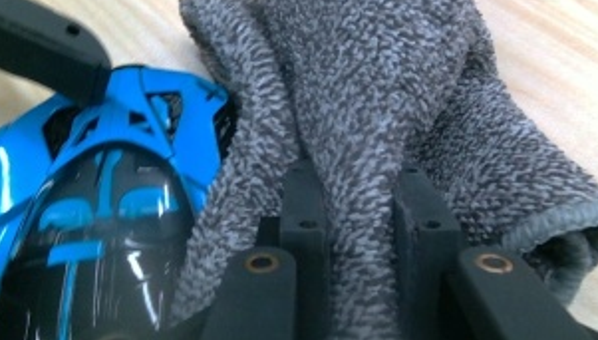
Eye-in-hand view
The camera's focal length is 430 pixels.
Hey, which is nearer the camera, the spot at (98, 253) or the spot at (551, 24)?
=> The spot at (98, 253)
depth of the cloth at (370, 88)
[inches] No need to be exact.
=> About 3 inches
Please report the distance between the lens and the spot at (374, 48). [inches] No need to be exact.
=> About 3 inches
What is the depth value of the spot at (577, 237) (inches)? No need to be exact.
=> About 3 inches
Report the depth value at the spot at (326, 217). [inches] No need to be exact.
=> About 3 inches
Let me know the depth of the spot at (177, 279). [inches] No need to be exact.
=> About 3 inches
How far off is the spot at (328, 56) from whoever took this picture (inches)? No need to be exact.
=> About 3 inches
